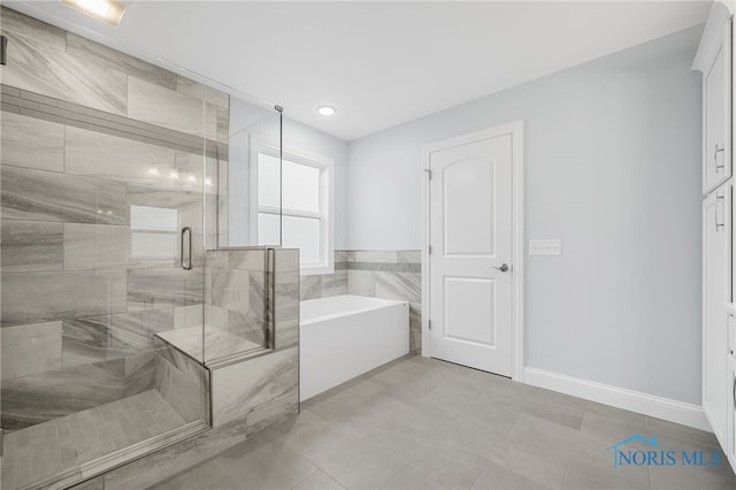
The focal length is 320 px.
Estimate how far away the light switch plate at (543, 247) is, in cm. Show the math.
Endpoints: (528, 247), (561, 248)
Physical span ≈ 25.7 cm
Span in pixels = sqrt((561 - 528)^2 + (248 - 247)^2) = 33 px
Depth = focal length * physical span / span in pixels = 320 * 25.7 / 33 = 249.2 cm
